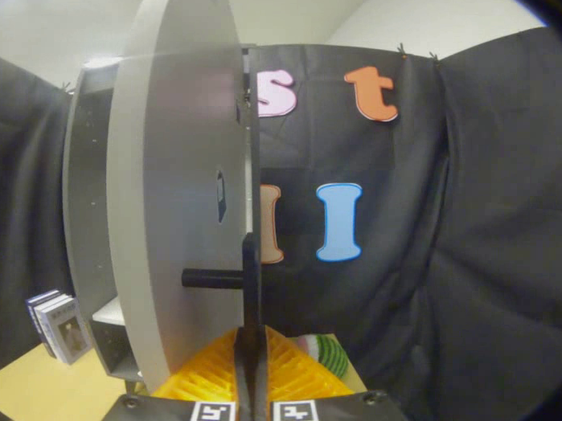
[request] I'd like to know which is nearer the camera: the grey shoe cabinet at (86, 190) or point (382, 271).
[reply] grey shoe cabinet at (86, 190)
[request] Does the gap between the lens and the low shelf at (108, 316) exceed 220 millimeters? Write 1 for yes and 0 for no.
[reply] 1
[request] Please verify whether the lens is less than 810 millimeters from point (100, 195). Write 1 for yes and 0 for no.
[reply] 1
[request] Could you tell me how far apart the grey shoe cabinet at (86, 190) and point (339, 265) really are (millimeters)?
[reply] 841
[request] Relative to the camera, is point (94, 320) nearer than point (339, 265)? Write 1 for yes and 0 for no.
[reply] 1
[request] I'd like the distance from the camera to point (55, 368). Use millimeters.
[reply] 446
